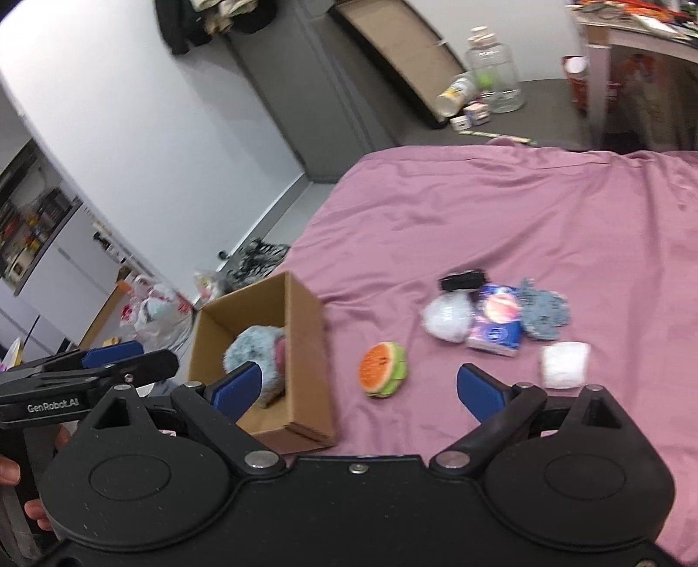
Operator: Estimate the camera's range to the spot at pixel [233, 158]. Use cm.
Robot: 140.3
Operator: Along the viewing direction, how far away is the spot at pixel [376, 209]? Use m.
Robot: 0.544
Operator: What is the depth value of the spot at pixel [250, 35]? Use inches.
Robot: 42.6
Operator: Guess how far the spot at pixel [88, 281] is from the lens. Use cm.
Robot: 184.3
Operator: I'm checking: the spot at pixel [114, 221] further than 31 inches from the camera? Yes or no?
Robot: yes
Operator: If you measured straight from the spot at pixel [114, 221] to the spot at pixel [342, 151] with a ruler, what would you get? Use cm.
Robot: 109.8
